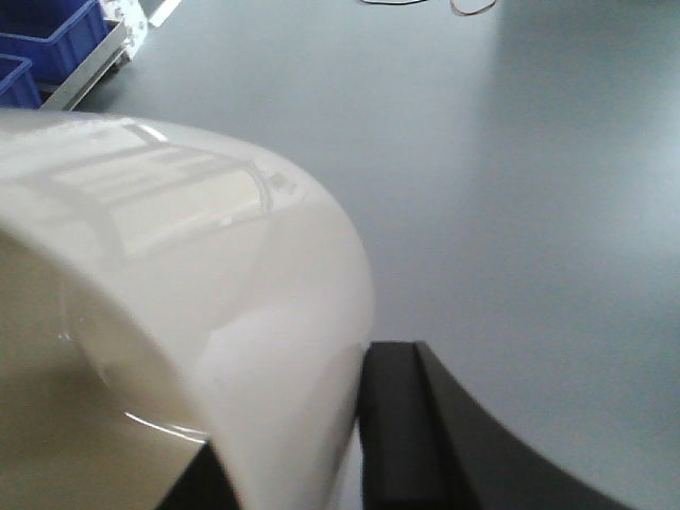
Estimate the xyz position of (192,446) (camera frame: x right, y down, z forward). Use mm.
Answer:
(-42, 62, 157)

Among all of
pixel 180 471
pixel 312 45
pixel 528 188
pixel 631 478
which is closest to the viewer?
pixel 180 471

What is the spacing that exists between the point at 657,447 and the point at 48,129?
3.929ft

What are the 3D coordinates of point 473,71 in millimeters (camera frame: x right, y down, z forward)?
(515, -627, 1989)

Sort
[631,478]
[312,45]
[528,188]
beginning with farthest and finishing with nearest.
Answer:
[312,45]
[528,188]
[631,478]

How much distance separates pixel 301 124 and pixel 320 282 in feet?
6.236

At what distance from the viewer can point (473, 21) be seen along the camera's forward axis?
7.309 feet

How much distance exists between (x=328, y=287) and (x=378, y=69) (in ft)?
6.974

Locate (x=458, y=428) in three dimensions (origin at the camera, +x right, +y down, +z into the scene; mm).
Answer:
(19, 30, 84)

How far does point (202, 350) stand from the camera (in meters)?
0.073

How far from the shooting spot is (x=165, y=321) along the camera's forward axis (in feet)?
0.233

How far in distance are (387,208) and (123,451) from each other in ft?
3.195

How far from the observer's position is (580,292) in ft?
3.432

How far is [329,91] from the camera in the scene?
2065 millimetres

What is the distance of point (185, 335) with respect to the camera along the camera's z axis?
0.072 metres

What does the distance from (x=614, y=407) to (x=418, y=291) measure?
45.2 cm

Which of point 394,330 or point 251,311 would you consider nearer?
point 251,311

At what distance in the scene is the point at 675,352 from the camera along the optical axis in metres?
1.162

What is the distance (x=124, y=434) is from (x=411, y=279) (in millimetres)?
928

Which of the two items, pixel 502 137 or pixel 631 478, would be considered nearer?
pixel 631 478

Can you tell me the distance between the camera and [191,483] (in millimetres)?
76

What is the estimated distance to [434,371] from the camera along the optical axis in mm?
107

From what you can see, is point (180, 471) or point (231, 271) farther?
point (180, 471)
